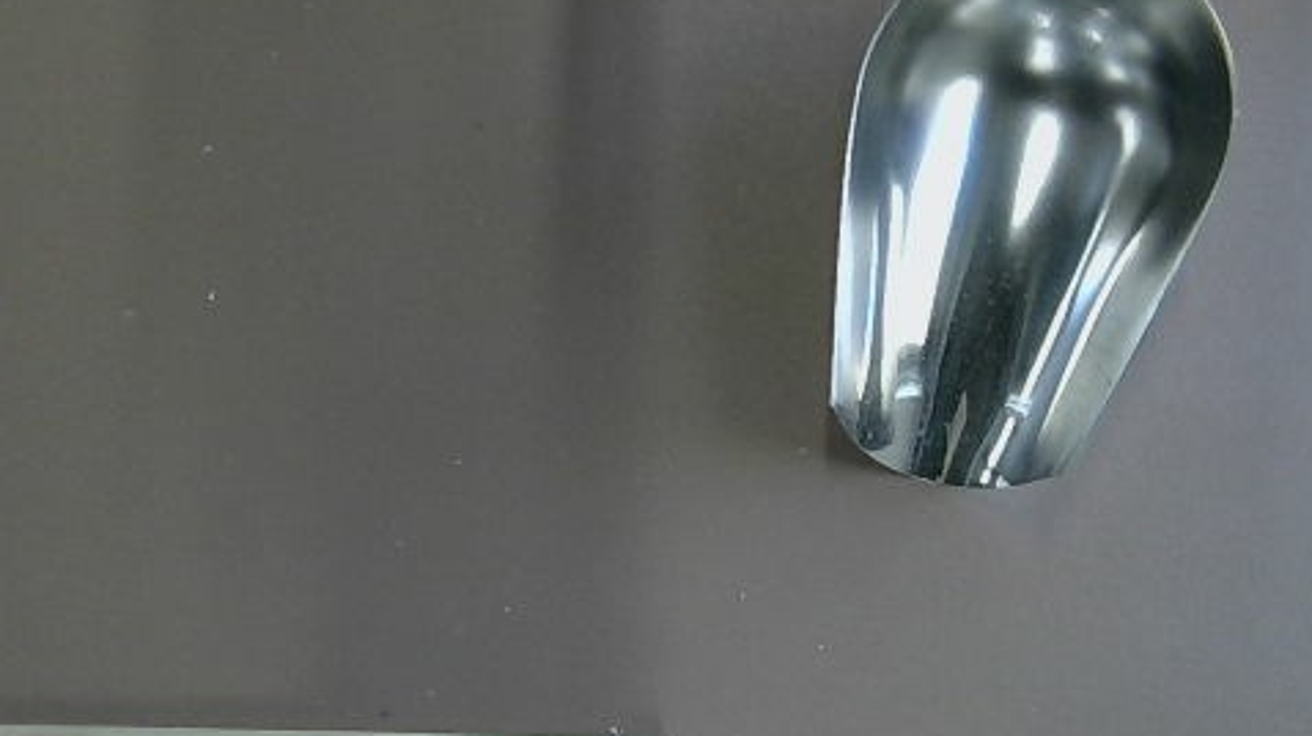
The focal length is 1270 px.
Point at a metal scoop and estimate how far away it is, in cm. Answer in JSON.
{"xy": [1030, 226], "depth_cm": 33.6}
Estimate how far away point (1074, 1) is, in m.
0.325
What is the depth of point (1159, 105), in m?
0.325
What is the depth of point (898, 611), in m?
0.361
